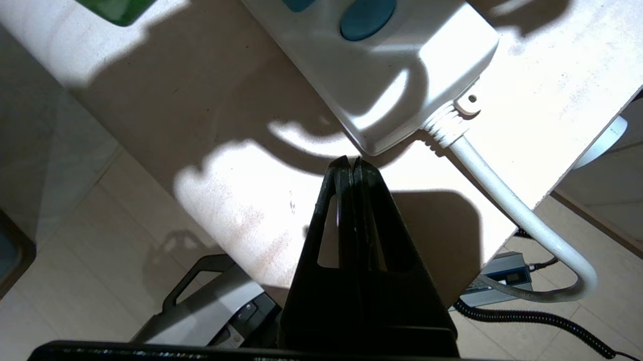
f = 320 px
[INFO] range the surface at x=605, y=297 to the surface at x=254, y=136 (m): 0.90
[INFO] nearest pick (the surface at x=42, y=256, the surface at x=543, y=280): surface at x=543, y=280
[INFO] range the surface at x=42, y=256 to the surface at x=261, y=116 (m): 1.37
